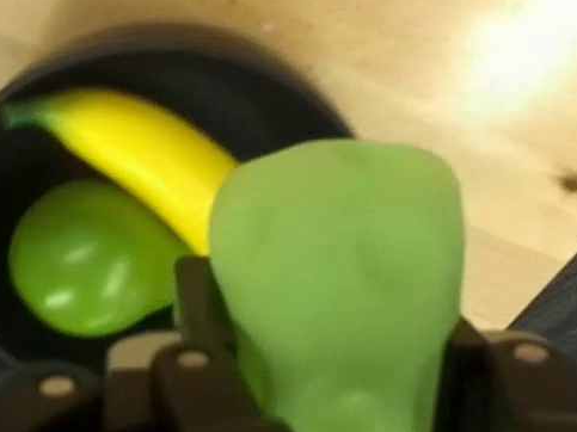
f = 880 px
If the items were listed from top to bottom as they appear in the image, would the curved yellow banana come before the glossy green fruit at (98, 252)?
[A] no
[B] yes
B
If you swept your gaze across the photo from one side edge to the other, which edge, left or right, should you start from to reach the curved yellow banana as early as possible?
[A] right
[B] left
B
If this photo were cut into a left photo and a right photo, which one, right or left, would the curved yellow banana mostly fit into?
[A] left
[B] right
A
